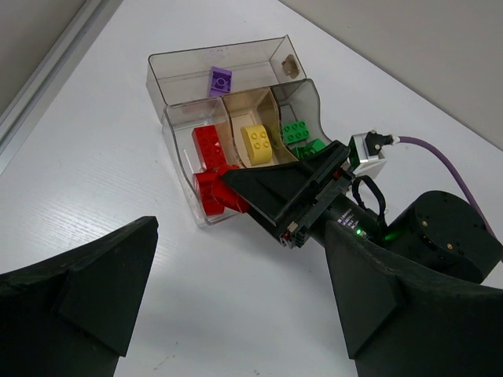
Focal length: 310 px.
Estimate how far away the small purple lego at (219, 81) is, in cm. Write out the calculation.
Real span ≈ 3.2 cm
Edges: (210, 81), (230, 83)
Span in the image = sqrt((230 - 210)^2 + (83 - 81)^2) = 20 px
Distance from the camera = focal length * real span / span in the image = 310 * 3.2 / 20 = 49.6 cm
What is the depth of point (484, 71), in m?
0.586
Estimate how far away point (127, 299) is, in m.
0.117
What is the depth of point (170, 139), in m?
0.421
